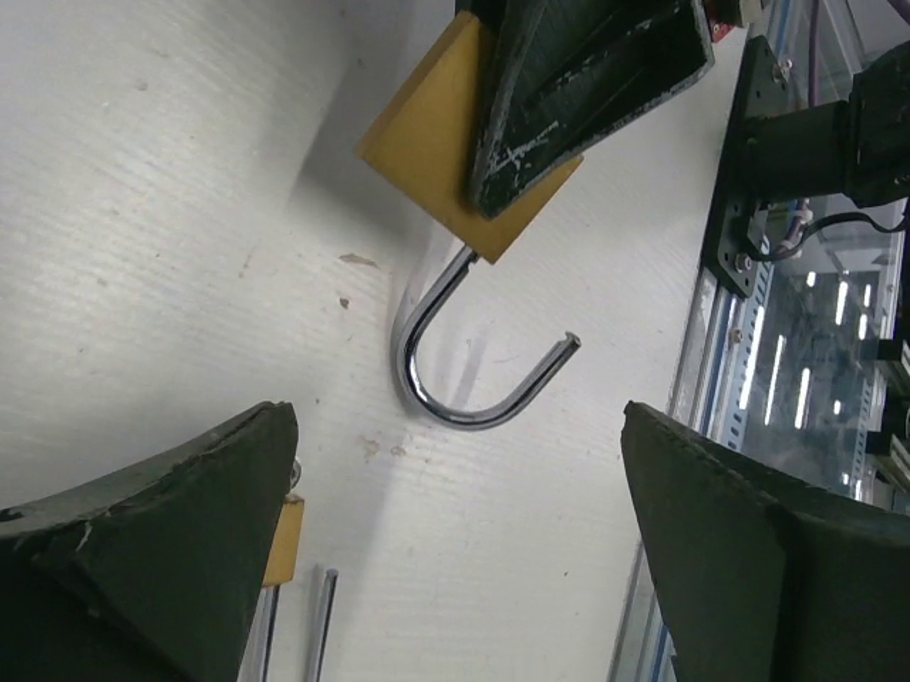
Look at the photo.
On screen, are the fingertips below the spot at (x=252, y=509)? No.
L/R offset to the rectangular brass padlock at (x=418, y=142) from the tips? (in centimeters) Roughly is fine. That's 1cm to the left.
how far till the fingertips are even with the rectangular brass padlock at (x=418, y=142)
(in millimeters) Roughly 66mm ahead of the tips.
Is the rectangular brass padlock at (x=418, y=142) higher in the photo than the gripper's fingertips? Yes.
